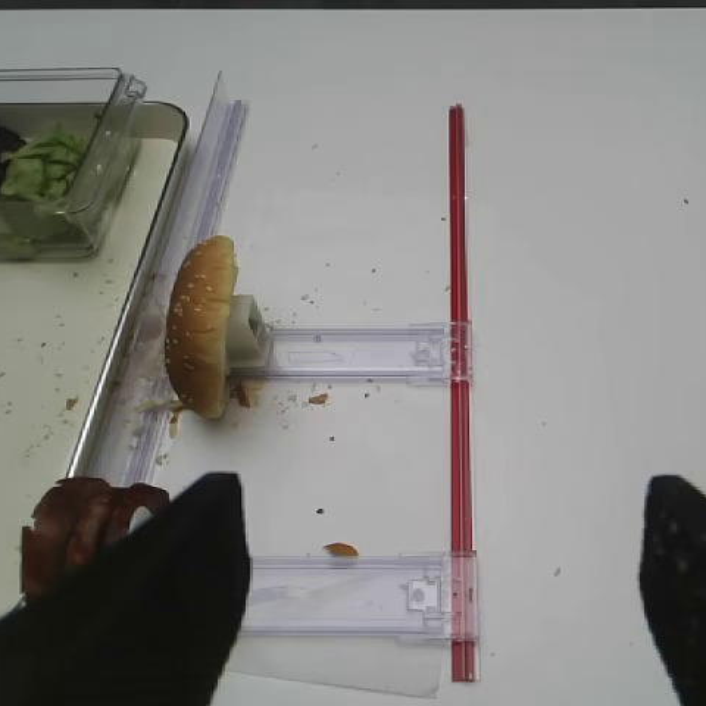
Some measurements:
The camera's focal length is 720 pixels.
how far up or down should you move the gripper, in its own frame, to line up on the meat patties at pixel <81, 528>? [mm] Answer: 104 mm down.
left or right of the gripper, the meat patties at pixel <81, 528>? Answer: Left.
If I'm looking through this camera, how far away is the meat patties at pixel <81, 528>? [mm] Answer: 287 mm.
